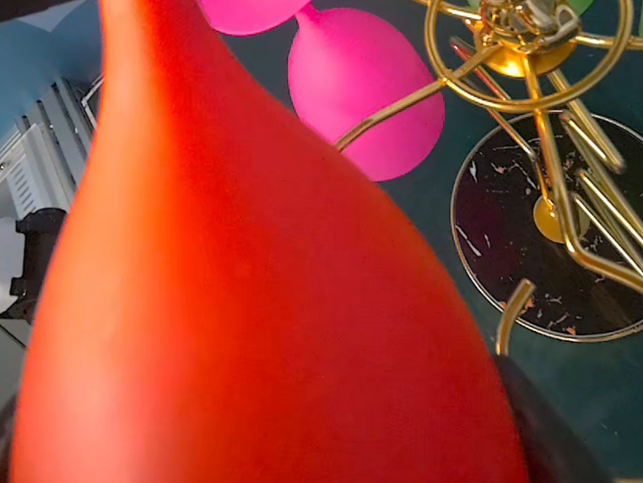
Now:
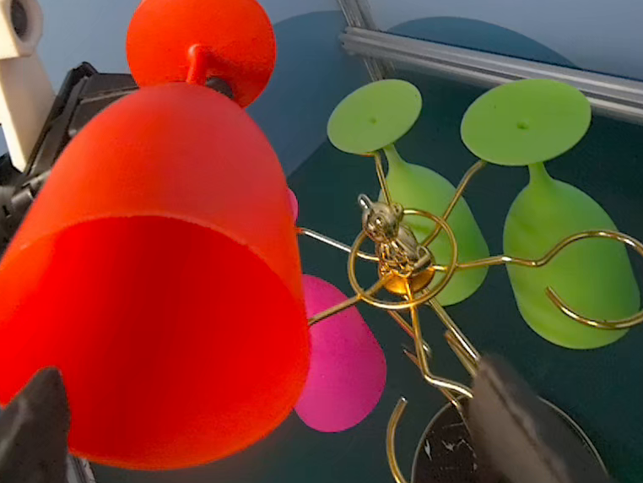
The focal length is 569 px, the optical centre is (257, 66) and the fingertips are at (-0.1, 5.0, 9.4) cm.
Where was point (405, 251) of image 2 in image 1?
[537, 17]
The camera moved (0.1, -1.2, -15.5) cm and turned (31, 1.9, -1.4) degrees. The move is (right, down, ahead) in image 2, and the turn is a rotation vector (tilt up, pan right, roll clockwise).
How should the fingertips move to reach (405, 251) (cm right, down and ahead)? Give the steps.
Same point in image 1: (537, 17)
Lens distortion: small
With the camera's turn undone = (537, 17) rotated by (-31, -1.9, 1.4) degrees = (540, 350)
Disparity in x = 540 − 405 = 135 px
Pixels from centre = 540 − 257 = 283 px
Depth = (focal length × move right − pixels from centre × move ahead) ÷ disparity = (569 × 0.1 − 283 × (-15.5)) ÷ 135 = (56.9 − (-4386.5)) ÷ 135 = 4443.4 ÷ 135 = 32.9 cm
Right of the camera ≈ 8.6 cm
Down from the camera ≈ 10.0 cm
From the fingertips = (right, down, depth) − fingertips = (8.6, 10.0, 32.9) − (-0.1, 5.0, 9.4) = (8.7, 5.0, 23.5) cm
Is that point where the fingertips would close? no
